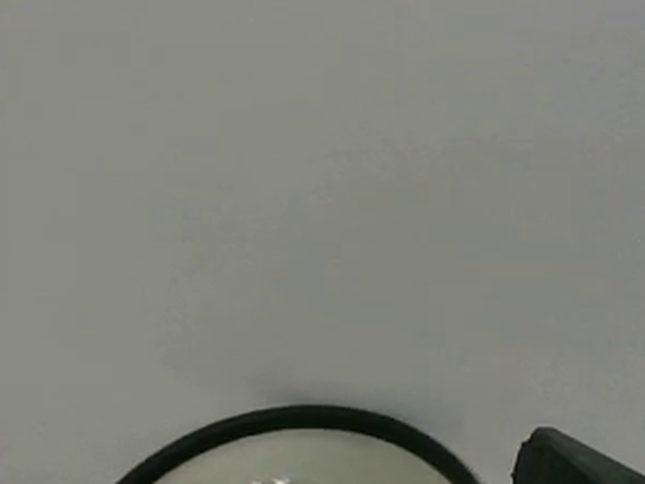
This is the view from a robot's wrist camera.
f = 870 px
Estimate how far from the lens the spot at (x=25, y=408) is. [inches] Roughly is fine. 21 in.
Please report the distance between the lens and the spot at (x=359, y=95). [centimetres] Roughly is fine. 35 cm.
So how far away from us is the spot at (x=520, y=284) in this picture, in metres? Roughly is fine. 0.36 m.
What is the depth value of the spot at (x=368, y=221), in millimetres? 371 mm.
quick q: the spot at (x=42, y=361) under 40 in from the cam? Yes.
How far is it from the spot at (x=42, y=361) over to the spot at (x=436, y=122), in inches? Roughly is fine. 12 in.
